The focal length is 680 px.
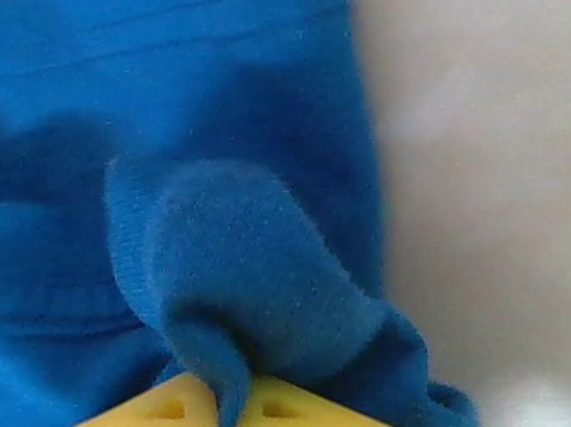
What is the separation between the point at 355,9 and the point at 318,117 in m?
0.020

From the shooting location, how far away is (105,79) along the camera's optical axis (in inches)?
5.20

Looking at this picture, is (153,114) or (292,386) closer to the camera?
(292,386)

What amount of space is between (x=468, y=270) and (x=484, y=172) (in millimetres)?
15

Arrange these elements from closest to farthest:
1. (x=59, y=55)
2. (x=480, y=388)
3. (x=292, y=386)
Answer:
1. (x=292, y=386)
2. (x=480, y=388)
3. (x=59, y=55)

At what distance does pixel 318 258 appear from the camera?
0.296 feet

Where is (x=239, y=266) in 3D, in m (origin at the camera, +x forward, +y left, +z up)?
(0.087, 0.006, -0.007)

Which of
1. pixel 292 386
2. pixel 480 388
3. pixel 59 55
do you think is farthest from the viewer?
pixel 59 55

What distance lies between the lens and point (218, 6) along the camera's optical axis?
0.110m

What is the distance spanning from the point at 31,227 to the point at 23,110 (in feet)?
0.098

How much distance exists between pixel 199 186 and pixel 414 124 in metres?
0.036

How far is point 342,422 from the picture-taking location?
0.079 metres

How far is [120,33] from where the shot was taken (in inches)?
4.98

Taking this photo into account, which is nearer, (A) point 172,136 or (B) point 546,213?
(B) point 546,213

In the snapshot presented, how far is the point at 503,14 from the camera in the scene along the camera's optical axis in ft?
0.317

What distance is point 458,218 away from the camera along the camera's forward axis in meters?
0.106

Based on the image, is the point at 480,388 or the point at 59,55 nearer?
the point at 480,388

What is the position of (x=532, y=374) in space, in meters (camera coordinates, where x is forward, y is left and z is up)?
(0.105, -0.036, -0.023)

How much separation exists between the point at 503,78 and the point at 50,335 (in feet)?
0.295

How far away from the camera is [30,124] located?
0.145m

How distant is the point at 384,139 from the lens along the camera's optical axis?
111mm

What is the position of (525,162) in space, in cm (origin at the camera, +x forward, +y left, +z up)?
(9.9, -3.4, 0.7)
